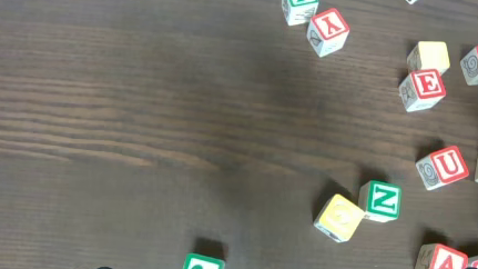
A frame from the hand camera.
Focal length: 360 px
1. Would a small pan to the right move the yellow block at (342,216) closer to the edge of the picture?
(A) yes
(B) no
(B)
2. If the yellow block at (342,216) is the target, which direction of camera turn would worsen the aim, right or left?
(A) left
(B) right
(A)
